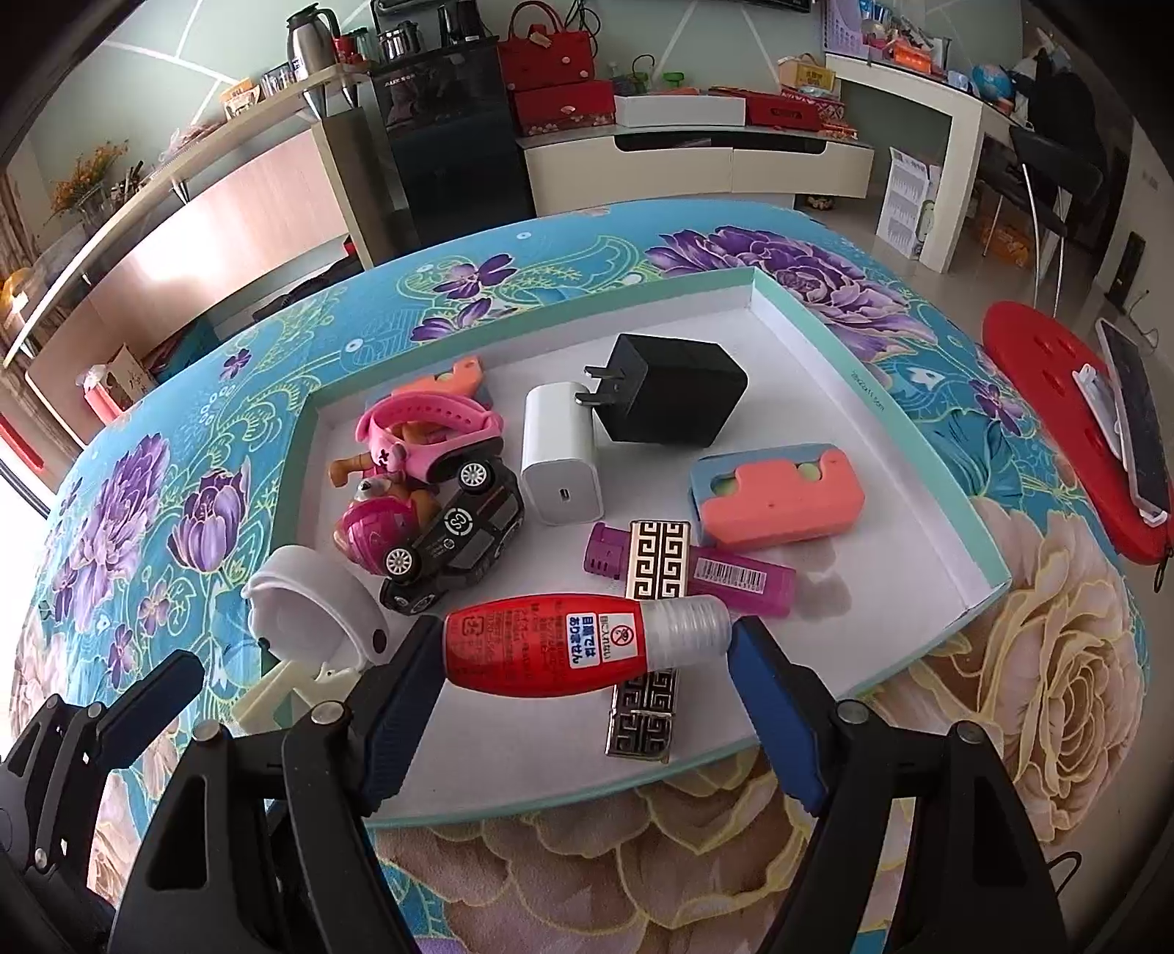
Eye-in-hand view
Which half of the frame is the better place to drop a tool that must not touch the part of the box at (x=907, y=213), left or right?
[a] right
[b] left
[b] left
For a loop over y counting down from height-1 in top-left-origin pixel coordinates, which is reached first, the red bottle at (x=552, y=643) or the white charger at (x=560, y=478)?
[a] the red bottle
[b] the white charger
[a] the red bottle
To stretch a string straight from the camera to one object, which needs the shorter string, the red bottle at (x=552, y=643) or the white charger at (x=560, y=478)?
[a] the white charger
[b] the red bottle
[b] the red bottle
For a loop over y counting down from height-1 in top-left-origin pixel coordinates, which is reached first, the red bottle at (x=552, y=643) or the black adapter at (x=662, y=389)?
[a] the black adapter
[b] the red bottle
[b] the red bottle
To stretch a string straight from the camera to one object, which needs the shorter string, the red bottle at (x=552, y=643) or the white charger at (x=560, y=478)?
[a] the white charger
[b] the red bottle
[b] the red bottle
